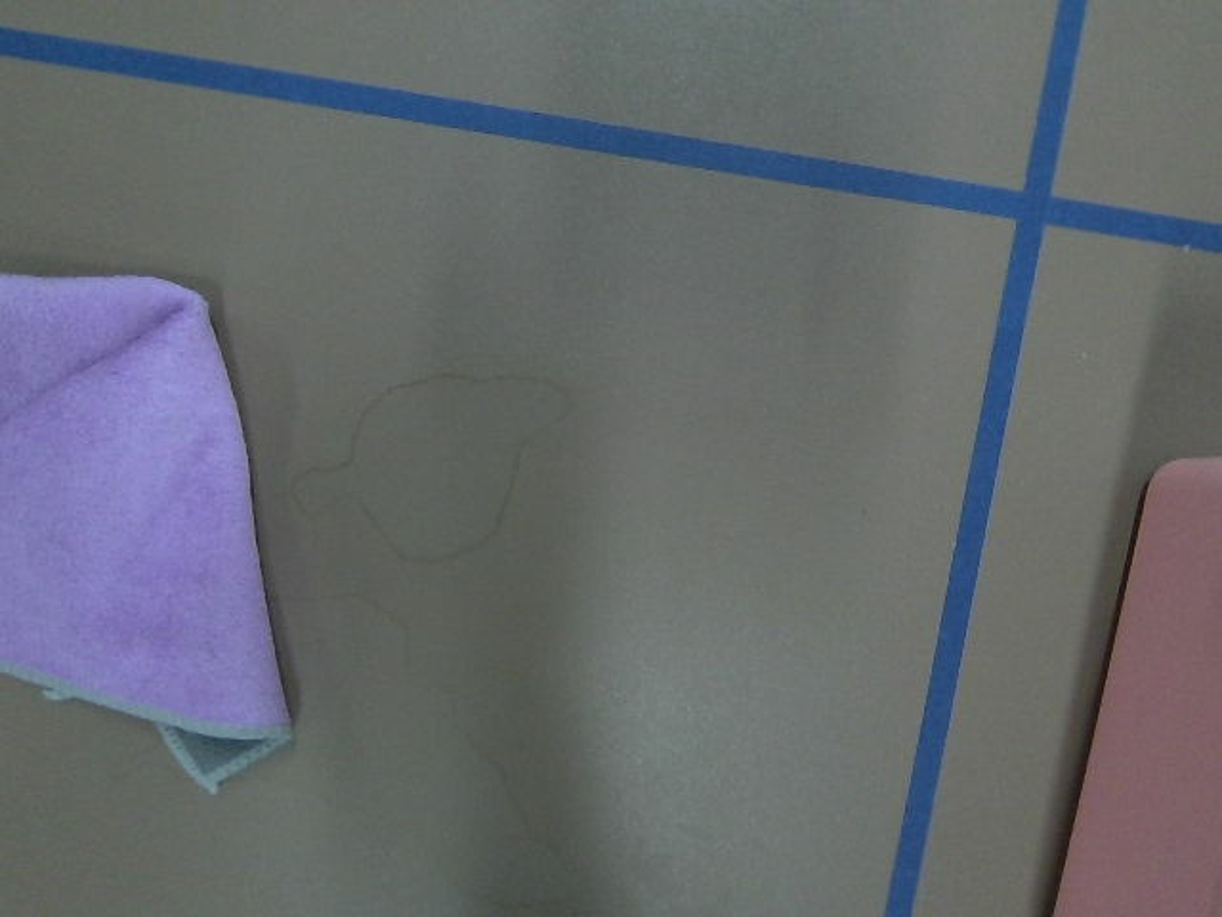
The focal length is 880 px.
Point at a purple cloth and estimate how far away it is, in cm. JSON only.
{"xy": [134, 606], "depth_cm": 31.0}
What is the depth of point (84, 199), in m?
0.32
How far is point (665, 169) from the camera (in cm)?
31.6
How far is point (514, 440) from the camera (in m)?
0.32
